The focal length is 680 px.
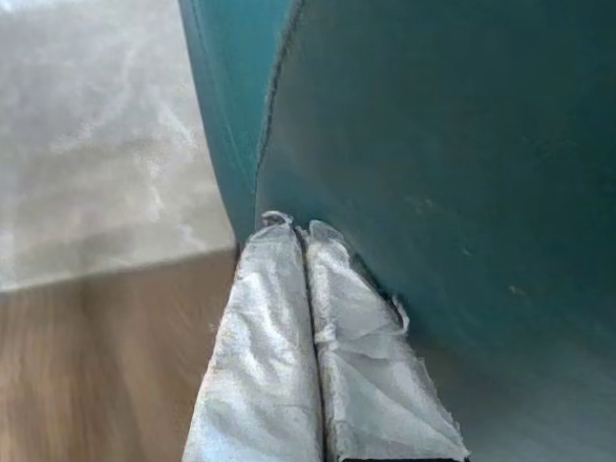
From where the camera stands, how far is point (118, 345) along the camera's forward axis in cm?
81.5

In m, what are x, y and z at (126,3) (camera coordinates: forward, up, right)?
(1.132, 0.378, -0.307)

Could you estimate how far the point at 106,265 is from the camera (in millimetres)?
874

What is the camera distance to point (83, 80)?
1040 mm

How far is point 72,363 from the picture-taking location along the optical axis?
2.625ft

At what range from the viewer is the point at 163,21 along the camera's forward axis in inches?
43.75

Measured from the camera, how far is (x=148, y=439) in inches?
29.81

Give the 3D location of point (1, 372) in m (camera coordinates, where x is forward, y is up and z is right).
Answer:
(0.788, -0.173, -0.378)

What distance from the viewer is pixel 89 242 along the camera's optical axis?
0.889 meters

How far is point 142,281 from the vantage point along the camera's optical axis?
2.834 feet

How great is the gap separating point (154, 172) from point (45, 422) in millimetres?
376

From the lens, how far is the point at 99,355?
2.648ft

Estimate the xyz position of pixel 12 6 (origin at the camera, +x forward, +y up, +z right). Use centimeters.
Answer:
(111.6, 37.5, -49.9)
